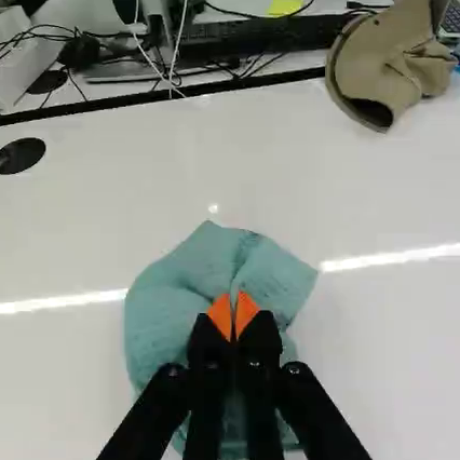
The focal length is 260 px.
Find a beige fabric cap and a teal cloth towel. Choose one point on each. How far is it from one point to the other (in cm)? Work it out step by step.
Beige fabric cap: at (388, 62), depth ≈ 42.2 cm
Teal cloth towel: at (160, 293), depth ≈ 18.5 cm
Gap across the image ≈ 47.4 cm
Depth gap = 42.2 - 18.5 = 23.7 cm
Total distance = √(gap across the image² + depth gap²) = √(47.4² + 23.7²) = 53.0 cm
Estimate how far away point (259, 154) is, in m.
0.377
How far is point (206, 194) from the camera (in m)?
0.345
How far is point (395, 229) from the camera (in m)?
0.299
